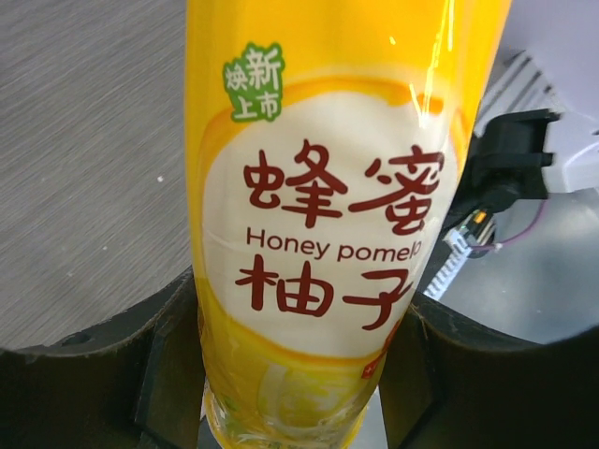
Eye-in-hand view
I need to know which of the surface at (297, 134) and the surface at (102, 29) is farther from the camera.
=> surface at (102, 29)
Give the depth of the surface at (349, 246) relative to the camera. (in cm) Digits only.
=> 7.4
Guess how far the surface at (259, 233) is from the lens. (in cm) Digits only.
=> 7.6
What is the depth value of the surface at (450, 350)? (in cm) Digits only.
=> 6.7
